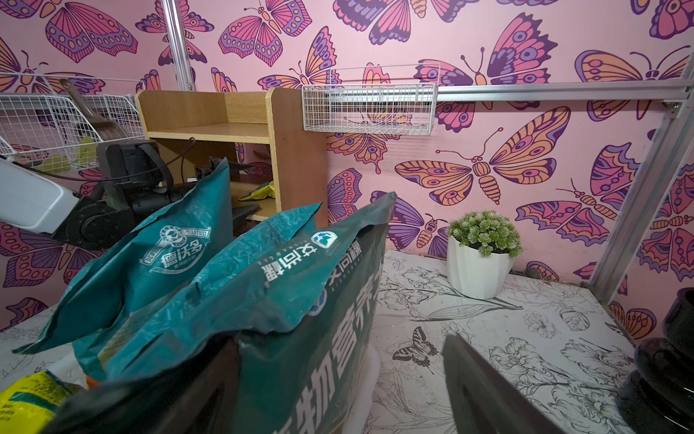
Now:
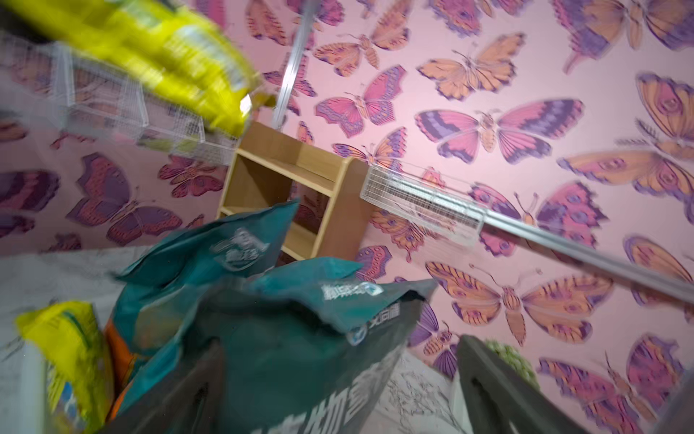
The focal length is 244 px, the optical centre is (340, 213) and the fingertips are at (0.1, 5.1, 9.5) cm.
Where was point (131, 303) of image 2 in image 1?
[85, 354]
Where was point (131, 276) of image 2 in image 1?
[54, 337]
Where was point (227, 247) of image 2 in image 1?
[160, 253]
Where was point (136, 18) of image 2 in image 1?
out of view
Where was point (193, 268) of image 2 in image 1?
[132, 292]
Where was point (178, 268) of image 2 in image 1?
[117, 297]
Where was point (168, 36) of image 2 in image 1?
out of view
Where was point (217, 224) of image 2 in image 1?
[133, 235]
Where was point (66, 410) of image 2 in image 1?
out of view
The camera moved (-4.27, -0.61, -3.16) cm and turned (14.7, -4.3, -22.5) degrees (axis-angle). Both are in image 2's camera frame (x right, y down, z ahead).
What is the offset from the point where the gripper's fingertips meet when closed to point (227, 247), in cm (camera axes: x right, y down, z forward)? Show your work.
Same point in image 1: (160, 253)
Lens distortion: small
Without the rotation = (160, 253) rotated by (-14.7, 4.3, 22.5) degrees = (167, 246)
Shift in x = 167 - 227 = -60 px
Pixels from centre = 167 - 340 = -173 px
Depth = (focal length * move right - pixels from centre * move ahead) / shift = (244 * (-4.27) - (-173) * (-3.16)) / (-60) = (-1041.88 - 546.68) / (-60) = -1588.56 / (-60) = 26.5 cm
Right of the camera ≈ -12.3 cm
Down from the camera ≈ 3.4 cm
From the fingertips = (right, down, depth) - fingertips = (-12.3, 3.4, 26.5) - (0.1, 5.1, 9.5) = (-12.4, -1.7, 17.0) cm
Between the fingers? no
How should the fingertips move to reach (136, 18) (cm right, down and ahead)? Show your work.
Same point in image 1: out of view, so can't triangulate
Depth ≈ 11.4 cm
Right of the camera ≈ -9.6 cm
Down from the camera ≈ -8.5 cm
From the fingertips = (right, down, depth) - fingertips = (-9.6, -8.5, 11.4) - (0.1, 5.1, 9.5) = (-9.7, -13.6, 1.9) cm
Between the fingers? no
